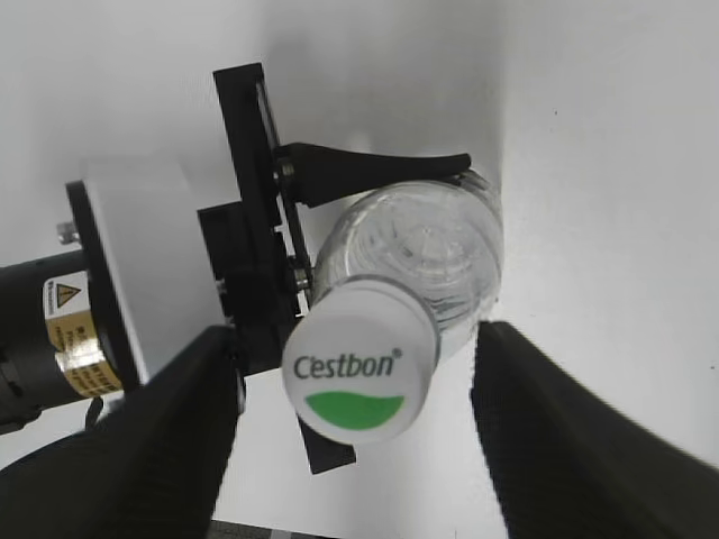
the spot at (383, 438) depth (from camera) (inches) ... 4.6
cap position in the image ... (360, 377)
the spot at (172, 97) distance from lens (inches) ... 11.4
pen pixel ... pen not found
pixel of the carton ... not in this picture
